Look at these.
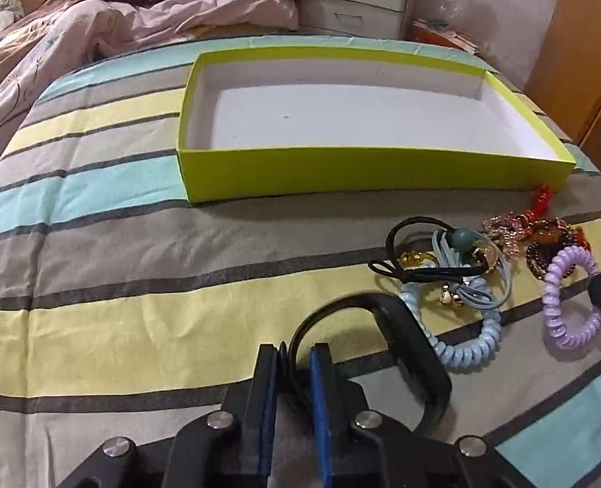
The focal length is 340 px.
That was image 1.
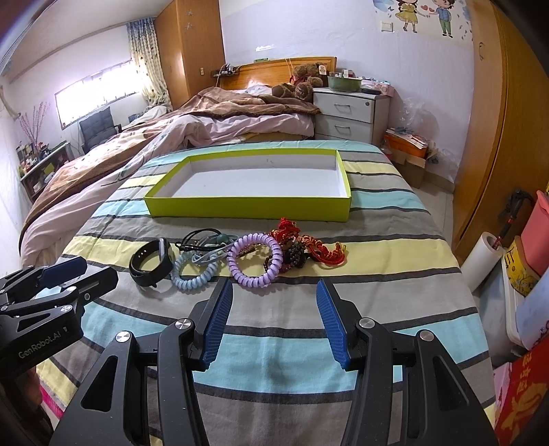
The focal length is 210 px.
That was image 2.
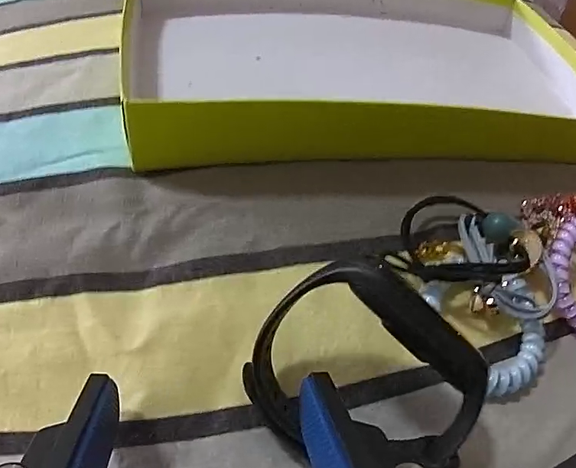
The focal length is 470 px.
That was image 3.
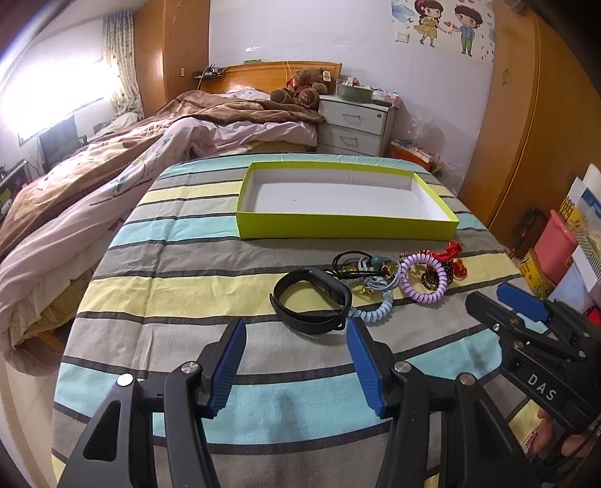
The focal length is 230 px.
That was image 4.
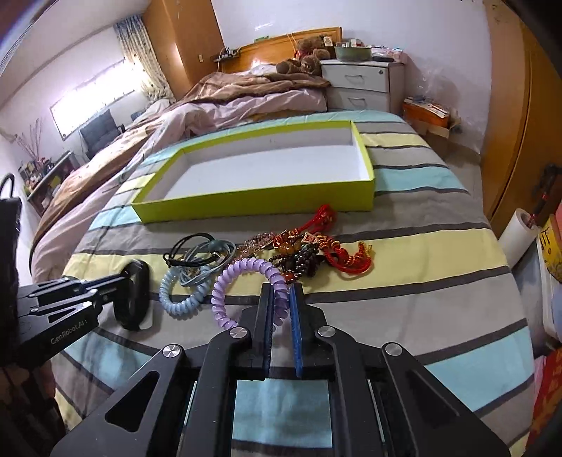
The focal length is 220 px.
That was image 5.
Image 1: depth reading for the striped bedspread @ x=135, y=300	13.9 cm.
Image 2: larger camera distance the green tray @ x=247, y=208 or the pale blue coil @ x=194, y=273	The green tray.
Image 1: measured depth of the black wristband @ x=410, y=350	11.9 cm.
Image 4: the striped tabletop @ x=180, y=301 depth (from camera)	18.8 cm.
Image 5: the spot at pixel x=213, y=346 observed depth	6.6 cm.
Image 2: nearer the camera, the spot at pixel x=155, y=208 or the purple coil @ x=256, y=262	The purple coil @ x=256, y=262.
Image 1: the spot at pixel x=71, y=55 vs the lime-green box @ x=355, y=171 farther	The spot at pixel x=71, y=55.
